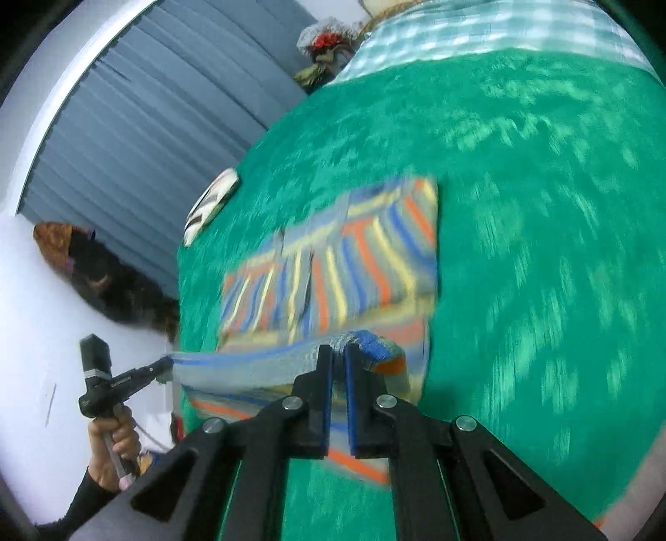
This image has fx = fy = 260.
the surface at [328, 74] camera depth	170.8 centimetres.
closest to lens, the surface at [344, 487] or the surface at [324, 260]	The surface at [344, 487].
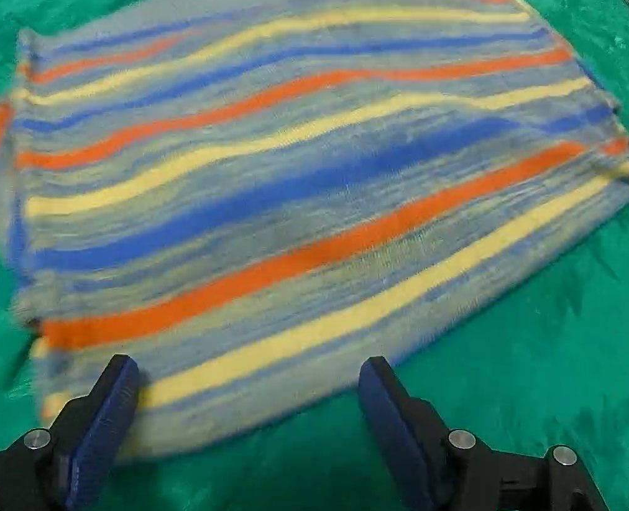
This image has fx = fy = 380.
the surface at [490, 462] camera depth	6.9 centimetres.
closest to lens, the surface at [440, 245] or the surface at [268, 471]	The surface at [268, 471].
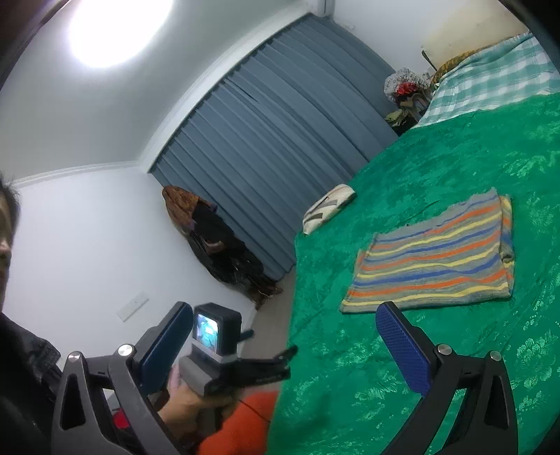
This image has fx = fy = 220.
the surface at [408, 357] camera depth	7.3 centimetres.
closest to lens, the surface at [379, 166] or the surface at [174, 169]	The surface at [379, 166].
